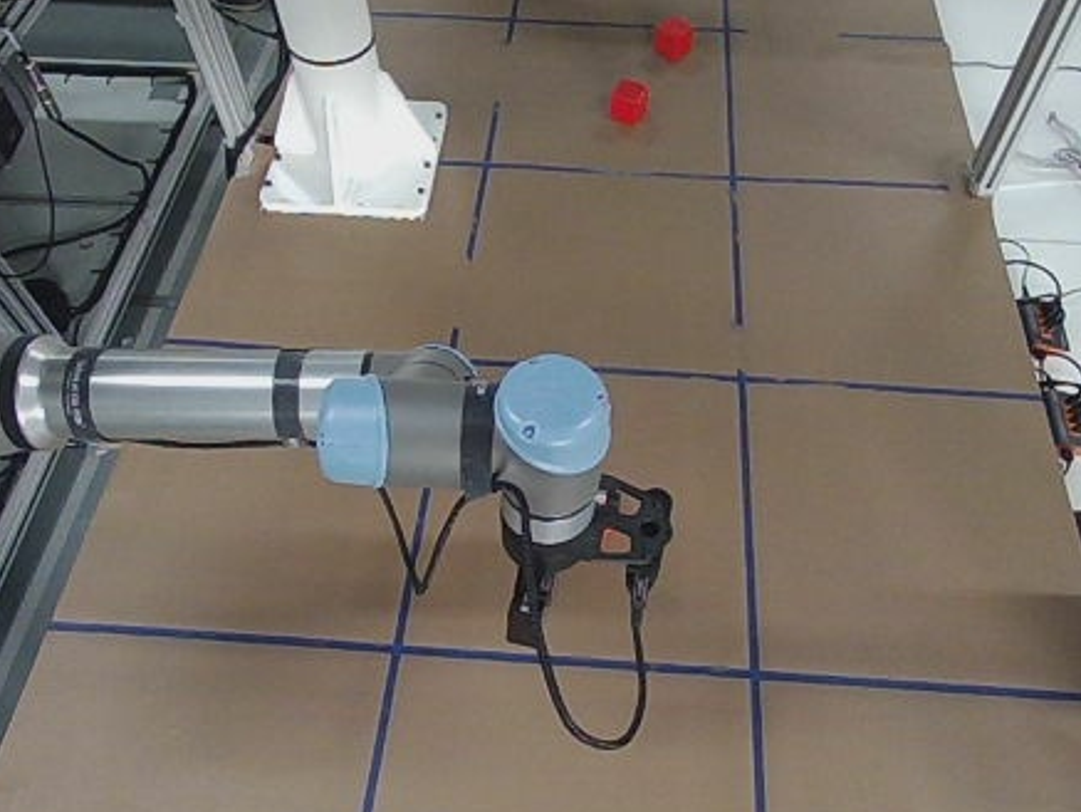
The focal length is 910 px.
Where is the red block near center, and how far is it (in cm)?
(629, 100), 151.8 cm
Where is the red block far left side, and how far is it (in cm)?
(674, 35), 162.0 cm
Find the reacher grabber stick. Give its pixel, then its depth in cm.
(1072, 154), 164.5 cm
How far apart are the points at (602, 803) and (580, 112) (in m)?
1.100
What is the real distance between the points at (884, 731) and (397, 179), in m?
1.035
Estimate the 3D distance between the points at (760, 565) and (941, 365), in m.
0.414
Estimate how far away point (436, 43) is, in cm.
166.6
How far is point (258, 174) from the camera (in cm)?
145.8
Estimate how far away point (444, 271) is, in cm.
135.0
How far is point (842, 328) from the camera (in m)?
1.294
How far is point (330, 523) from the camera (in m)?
1.111
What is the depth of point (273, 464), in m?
1.158
